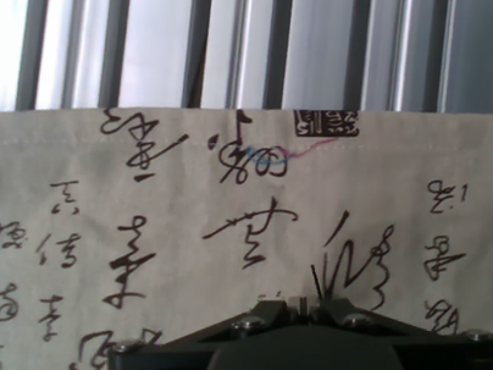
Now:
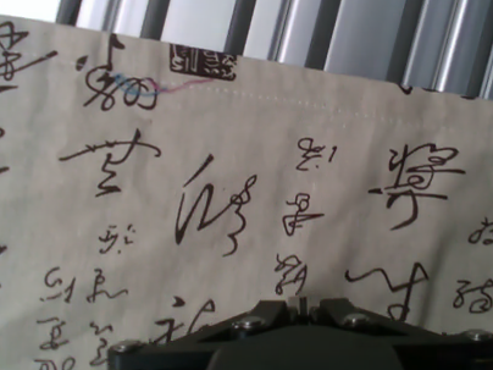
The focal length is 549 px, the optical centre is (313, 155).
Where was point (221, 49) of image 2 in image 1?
[341, 108]
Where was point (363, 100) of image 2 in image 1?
[485, 136]
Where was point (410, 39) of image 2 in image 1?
out of view
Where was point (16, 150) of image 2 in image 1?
[160, 236]
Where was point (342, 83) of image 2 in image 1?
[462, 122]
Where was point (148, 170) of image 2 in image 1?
[288, 235]
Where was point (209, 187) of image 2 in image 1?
[349, 243]
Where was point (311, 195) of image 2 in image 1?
[450, 237]
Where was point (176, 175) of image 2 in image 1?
[315, 236]
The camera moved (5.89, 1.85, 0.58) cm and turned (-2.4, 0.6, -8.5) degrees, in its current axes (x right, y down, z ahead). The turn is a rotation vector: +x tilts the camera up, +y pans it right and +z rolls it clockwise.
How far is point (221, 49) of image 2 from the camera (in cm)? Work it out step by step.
Match in image 1: (341, 108)
Lens distortion: small
Without the rotation = (341, 108) rotated by (2.4, -0.6, 8.5) degrees = (344, 89)
Shift in x = 344 − 221 = 123 px
Pixels from centre = 344 − 313 = 31 px
Depth = (focal length × move right − pixels from centre × move ahead) ÷ shift = (549 × 5.89 − 31 × 0.58) ÷ 123 = (3233.61 − 17.98) ÷ 123 = 3215.63 ÷ 123 = 26.1 cm
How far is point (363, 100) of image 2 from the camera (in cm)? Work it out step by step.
Match in image 1: (485, 136)
Lens distortion: small
Without the rotation = (485, 136) rotated by (2.4, -0.6, 8.5) degrees = (482, 138)
Shift in x = 482 − 363 = 119 px
Pixels from centre = 482 − 313 = 169 px
Depth = (focal length × move right − pixels from centre × move ahead) ÷ shift = (549 × 5.89 − 169 × 0.58) ÷ 119 = (3233.61 − 98.02) ÷ 119 = 3135.59 ÷ 119 = 26.3 cm
